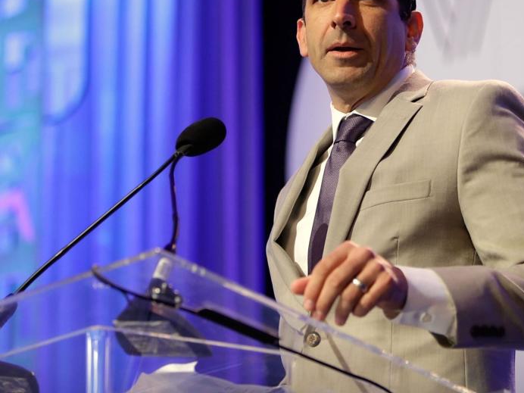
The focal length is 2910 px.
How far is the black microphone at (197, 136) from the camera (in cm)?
357.3
